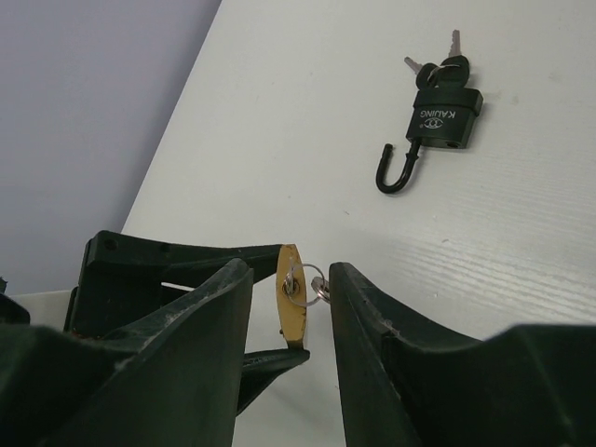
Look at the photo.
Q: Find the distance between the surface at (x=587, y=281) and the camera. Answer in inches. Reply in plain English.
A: The range from the camera to the surface at (x=587, y=281) is 9.5 in.
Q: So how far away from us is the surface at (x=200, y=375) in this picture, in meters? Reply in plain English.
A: The estimated depth of the surface at (x=200, y=375) from the camera is 0.073 m.
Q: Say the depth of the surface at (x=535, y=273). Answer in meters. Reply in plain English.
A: In camera coordinates, the surface at (x=535, y=273) has a depth of 0.260 m.
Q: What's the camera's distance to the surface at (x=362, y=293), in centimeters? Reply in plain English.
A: The camera is separated from the surface at (x=362, y=293) by 10.3 cm.
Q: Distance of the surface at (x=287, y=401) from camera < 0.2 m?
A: nope
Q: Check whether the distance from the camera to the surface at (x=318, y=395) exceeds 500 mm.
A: nope
